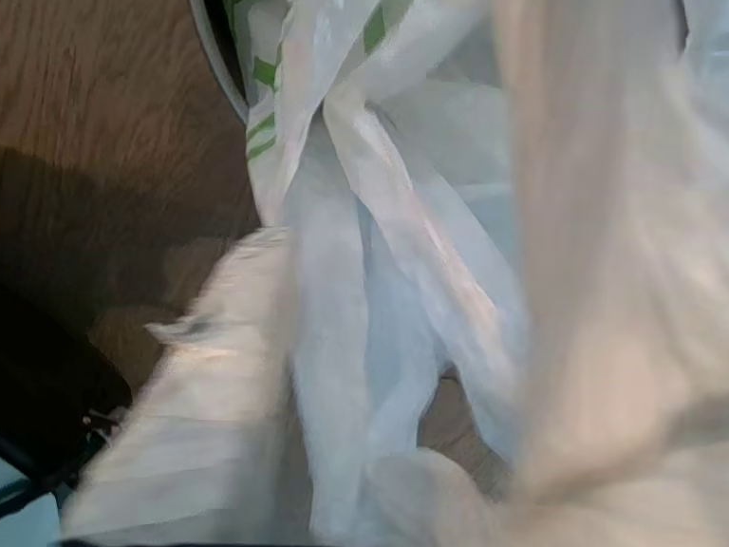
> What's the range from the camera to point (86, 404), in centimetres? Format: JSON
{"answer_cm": 41.7}
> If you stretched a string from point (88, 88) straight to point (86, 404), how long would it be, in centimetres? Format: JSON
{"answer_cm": 25.0}
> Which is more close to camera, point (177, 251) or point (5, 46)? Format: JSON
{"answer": "point (5, 46)"}
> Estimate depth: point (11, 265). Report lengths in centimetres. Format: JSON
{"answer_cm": 55.1}
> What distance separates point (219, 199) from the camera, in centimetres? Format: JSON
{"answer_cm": 54.3}
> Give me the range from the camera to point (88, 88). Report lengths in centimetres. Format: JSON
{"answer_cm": 49.6}
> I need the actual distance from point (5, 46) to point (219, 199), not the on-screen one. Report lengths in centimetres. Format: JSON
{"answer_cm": 19.5}
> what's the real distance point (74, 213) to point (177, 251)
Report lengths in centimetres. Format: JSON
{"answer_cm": 9.0}
